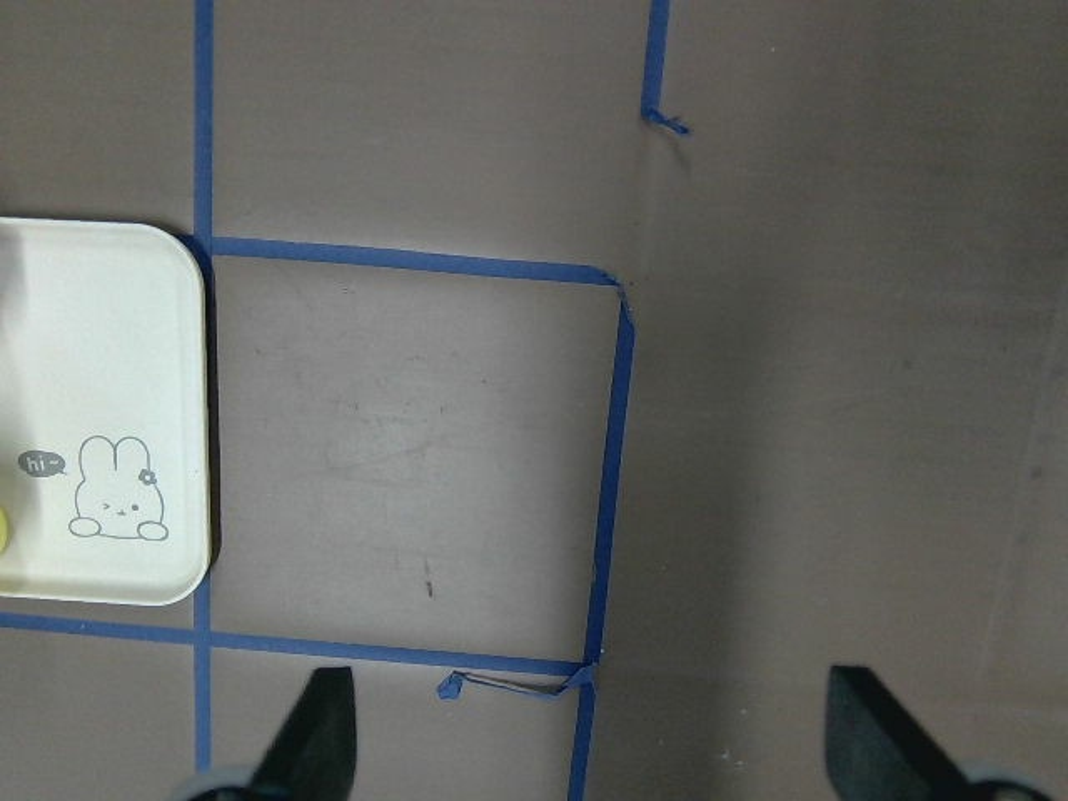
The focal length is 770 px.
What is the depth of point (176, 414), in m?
0.448
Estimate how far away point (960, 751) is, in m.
0.481
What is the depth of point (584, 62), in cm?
40.8
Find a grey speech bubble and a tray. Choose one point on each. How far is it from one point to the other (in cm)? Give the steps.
Grey speech bubble: pixel (39, 463), depth ≈ 45.6 cm
Tray: pixel (102, 299), depth ≈ 43.6 cm
Offset across the image ≈ 10.6 cm
Depth offset = 45.6 − 43.6 = 2.0 cm
Distance = √(offset across the image² + depth offset²) = √(10.6² + 2.0²) = 10.8 cm
